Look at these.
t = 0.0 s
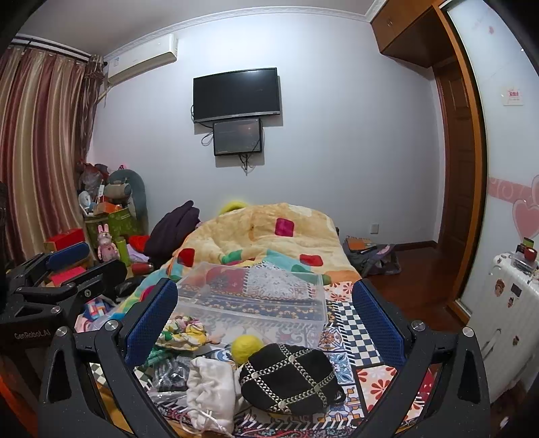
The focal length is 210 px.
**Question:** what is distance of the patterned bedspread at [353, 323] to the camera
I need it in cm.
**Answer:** Depth: 34 cm.

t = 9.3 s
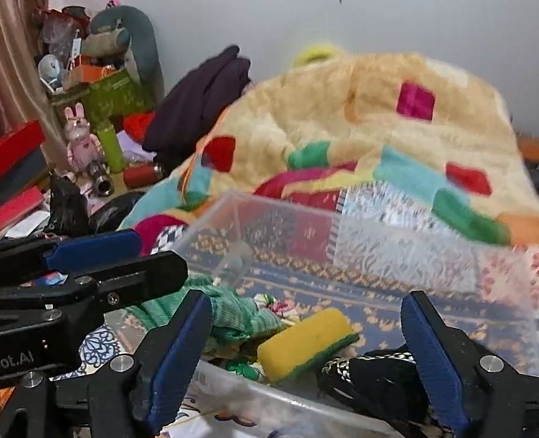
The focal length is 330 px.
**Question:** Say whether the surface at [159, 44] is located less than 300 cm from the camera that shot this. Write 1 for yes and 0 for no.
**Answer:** 1

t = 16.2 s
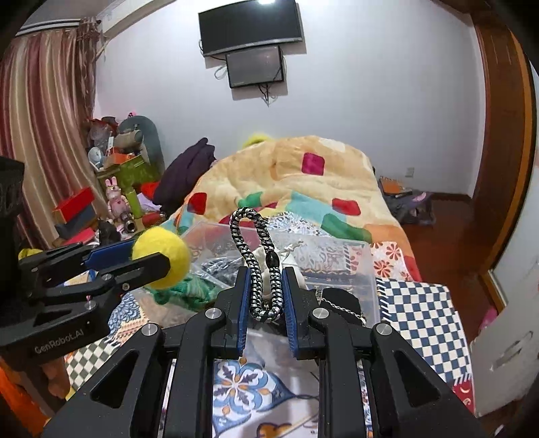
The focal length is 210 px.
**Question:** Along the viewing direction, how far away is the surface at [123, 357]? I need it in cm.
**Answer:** Approximately 5 cm.

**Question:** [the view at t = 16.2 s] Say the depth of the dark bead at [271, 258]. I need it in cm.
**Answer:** I'd estimate 14 cm.

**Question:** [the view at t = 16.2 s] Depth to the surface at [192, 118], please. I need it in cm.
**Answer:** Roughly 149 cm from the viewpoint.

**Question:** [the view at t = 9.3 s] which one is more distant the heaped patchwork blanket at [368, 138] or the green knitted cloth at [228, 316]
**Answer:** The heaped patchwork blanket is farther.

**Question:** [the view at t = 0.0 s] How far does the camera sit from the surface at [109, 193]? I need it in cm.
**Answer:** 157 cm, roughly.

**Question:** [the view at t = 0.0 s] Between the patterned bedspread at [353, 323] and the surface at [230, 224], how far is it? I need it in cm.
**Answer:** 74 cm or so.

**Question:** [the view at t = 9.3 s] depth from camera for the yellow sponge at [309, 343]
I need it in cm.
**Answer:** About 20 cm.

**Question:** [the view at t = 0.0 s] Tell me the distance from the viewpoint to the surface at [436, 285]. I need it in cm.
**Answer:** That's 117 cm.

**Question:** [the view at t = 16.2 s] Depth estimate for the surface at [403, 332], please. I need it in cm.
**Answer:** The camera is 20 cm from the surface at [403, 332].

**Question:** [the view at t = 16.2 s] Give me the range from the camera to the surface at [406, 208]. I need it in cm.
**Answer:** 117 cm from the camera.

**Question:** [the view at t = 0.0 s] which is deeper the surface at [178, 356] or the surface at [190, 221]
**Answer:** Looks like the surface at [190, 221].

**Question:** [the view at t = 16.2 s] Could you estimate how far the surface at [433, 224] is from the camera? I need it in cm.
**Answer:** Approximately 117 cm.

